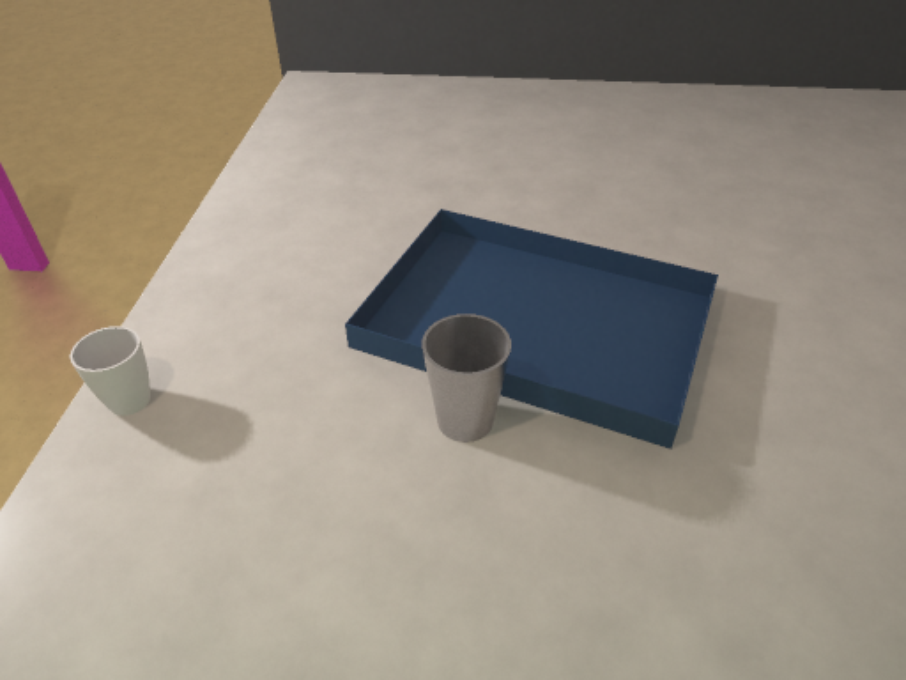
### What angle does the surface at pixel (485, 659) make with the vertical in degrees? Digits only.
90

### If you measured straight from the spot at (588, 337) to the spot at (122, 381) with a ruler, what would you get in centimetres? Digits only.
44.4

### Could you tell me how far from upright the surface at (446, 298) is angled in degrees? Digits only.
90

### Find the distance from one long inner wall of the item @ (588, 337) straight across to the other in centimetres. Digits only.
22.6

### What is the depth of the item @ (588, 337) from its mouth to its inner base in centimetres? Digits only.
3.0

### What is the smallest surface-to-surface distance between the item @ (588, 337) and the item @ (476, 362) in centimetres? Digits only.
1.2

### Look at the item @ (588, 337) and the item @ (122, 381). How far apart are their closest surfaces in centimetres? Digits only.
18.4

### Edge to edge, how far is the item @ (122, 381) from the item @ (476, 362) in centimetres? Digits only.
25.3

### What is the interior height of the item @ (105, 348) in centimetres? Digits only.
6.5

